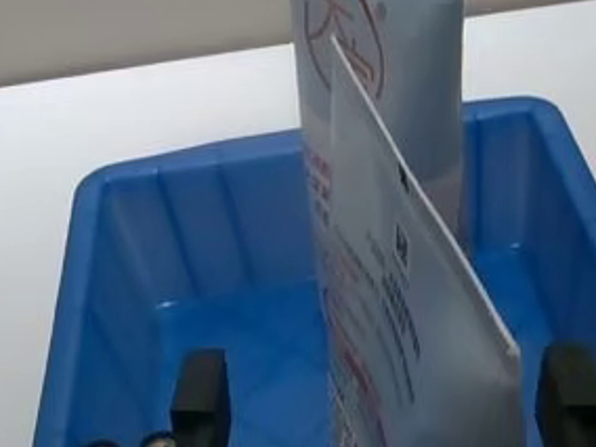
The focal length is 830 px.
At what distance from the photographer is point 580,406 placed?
15.1 centimetres

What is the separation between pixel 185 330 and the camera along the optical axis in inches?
13.16

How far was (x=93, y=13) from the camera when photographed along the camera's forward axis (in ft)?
1.483

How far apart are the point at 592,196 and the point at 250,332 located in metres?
0.142

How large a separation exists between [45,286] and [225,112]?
0.438 ft

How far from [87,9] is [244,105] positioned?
98 millimetres

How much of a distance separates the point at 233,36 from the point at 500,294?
229mm

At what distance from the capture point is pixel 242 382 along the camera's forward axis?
0.313 meters

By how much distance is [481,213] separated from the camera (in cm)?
33.7

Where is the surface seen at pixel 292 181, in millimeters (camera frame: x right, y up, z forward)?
(-2, 16, 321)

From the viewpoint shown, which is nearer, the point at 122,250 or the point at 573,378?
the point at 573,378

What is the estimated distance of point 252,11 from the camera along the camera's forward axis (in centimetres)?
46.3

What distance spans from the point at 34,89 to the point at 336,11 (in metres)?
0.298

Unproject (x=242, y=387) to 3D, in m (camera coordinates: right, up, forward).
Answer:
(-0.021, -0.062, 0.311)

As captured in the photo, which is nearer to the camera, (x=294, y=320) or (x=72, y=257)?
(x=72, y=257)

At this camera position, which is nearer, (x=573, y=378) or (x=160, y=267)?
(x=573, y=378)

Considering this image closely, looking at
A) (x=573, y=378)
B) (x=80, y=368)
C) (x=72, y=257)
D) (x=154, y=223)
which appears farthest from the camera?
(x=154, y=223)

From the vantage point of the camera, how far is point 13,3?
0.442 metres

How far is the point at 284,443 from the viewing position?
0.948 ft

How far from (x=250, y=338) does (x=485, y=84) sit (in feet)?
0.640

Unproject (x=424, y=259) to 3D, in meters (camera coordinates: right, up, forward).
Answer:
(0.020, -0.006, 0.129)

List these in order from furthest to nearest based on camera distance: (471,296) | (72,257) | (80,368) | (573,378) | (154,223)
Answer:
(154,223) → (72,257) → (80,368) → (573,378) → (471,296)

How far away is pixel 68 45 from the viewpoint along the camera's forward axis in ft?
1.517
